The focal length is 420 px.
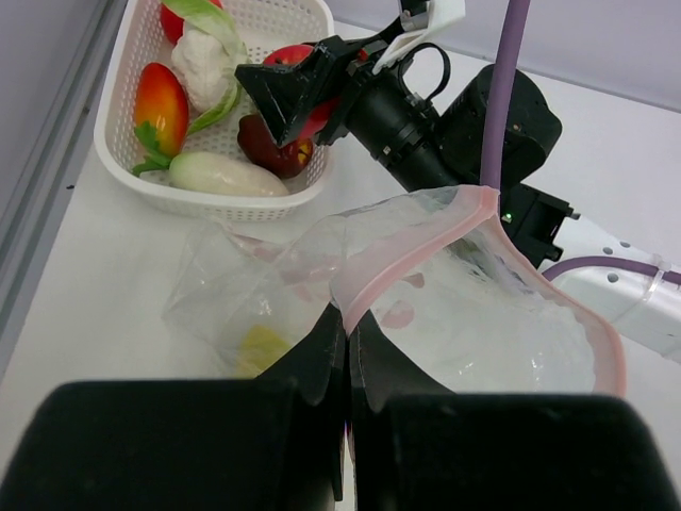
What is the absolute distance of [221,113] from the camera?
487mm

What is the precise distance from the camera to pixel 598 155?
0.694 m

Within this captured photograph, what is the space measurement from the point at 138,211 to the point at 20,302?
0.143 meters

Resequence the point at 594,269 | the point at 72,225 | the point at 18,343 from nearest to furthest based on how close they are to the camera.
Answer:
the point at 594,269
the point at 18,343
the point at 72,225

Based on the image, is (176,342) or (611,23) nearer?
(176,342)

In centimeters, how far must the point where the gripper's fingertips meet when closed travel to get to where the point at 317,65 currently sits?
20.0

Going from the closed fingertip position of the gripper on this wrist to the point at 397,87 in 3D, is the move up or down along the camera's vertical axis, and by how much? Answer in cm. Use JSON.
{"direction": "up", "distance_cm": 14.3}

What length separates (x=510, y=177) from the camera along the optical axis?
0.908 feet

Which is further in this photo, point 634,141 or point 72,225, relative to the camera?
point 634,141

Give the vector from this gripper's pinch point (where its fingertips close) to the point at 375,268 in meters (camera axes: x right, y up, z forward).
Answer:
(0.008, 0.015, -0.023)

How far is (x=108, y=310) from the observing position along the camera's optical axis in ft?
1.362

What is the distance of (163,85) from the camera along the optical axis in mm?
462

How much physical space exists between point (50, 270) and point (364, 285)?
0.423m

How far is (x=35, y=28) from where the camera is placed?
46.9 cm

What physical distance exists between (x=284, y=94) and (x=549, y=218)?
22.6cm

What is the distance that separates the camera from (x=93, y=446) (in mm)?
31

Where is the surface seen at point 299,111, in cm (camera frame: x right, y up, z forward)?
(-3.5, 10.9, 31.1)

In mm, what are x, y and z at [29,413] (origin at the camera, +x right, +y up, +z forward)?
(-281, -140, 365)

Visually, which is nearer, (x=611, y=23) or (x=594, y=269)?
(x=594, y=269)

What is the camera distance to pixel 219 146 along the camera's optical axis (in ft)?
1.639

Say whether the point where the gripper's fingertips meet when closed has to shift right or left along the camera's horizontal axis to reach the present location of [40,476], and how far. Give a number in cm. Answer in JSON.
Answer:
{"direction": "left", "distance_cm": 2.3}

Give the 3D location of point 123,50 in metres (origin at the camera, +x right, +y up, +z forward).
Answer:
(-0.240, 0.222, 0.444)

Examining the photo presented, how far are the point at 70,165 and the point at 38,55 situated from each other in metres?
0.134

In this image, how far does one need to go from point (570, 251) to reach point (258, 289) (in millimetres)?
279

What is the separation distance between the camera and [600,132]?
0.721 meters

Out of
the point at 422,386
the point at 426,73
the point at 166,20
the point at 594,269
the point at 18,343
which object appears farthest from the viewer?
the point at 426,73
